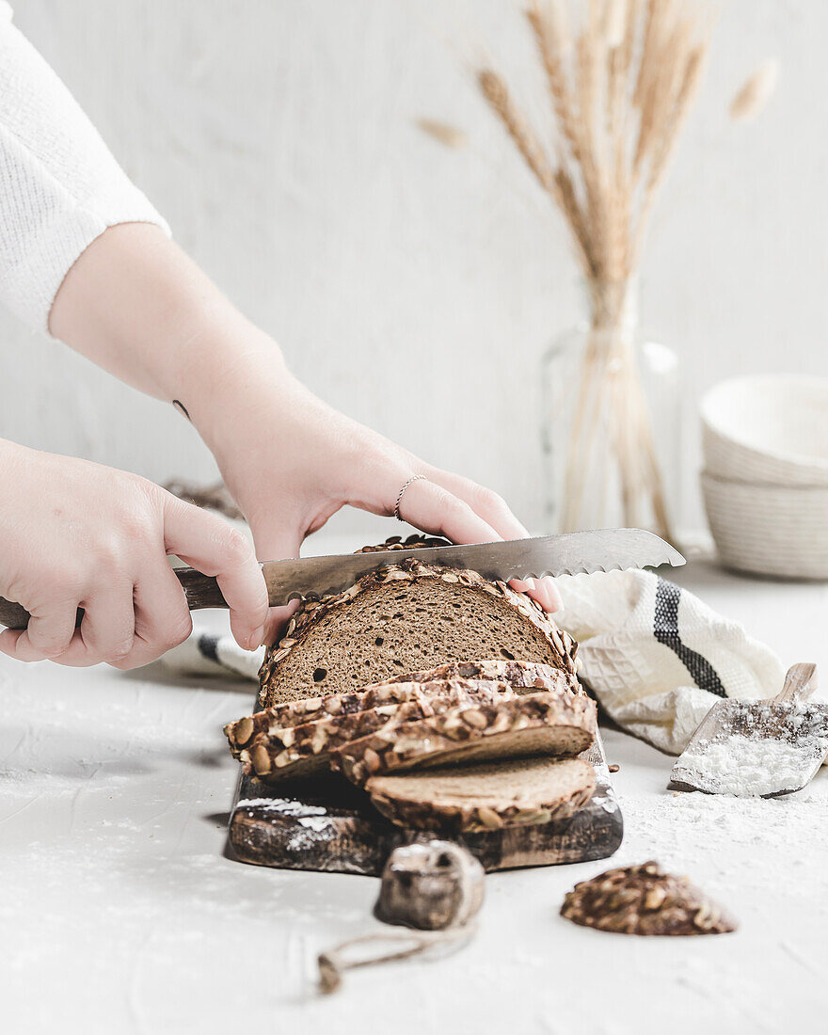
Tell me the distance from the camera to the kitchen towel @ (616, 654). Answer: 69.3 cm
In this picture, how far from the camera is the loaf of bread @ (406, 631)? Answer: 62.8 cm
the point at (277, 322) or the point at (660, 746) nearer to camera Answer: the point at (660, 746)
